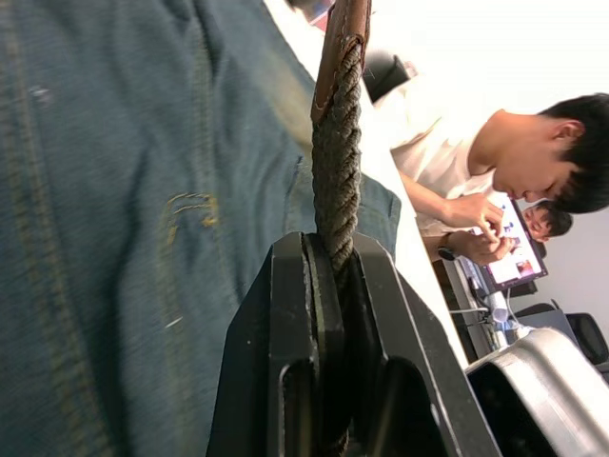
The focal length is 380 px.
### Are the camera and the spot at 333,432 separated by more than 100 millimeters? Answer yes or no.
no

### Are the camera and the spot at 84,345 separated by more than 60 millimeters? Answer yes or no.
yes

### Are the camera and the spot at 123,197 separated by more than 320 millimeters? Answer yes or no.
no

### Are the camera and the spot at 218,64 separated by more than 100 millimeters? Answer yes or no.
yes

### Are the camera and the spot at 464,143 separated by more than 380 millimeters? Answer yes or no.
yes

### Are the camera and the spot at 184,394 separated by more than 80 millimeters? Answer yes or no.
yes

